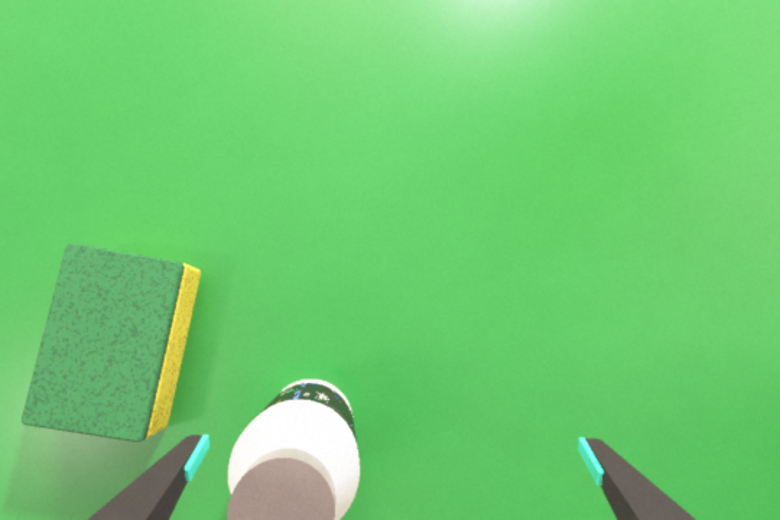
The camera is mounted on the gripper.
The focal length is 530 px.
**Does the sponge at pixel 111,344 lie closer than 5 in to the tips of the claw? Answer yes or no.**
no

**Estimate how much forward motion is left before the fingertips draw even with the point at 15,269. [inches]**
5.2 in

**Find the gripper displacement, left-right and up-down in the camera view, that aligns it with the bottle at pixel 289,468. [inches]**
left by 1.1 in, down by 0.1 in

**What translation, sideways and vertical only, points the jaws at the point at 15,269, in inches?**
left by 8.0 in, up by 0.5 in

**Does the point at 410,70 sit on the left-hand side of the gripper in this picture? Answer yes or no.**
no

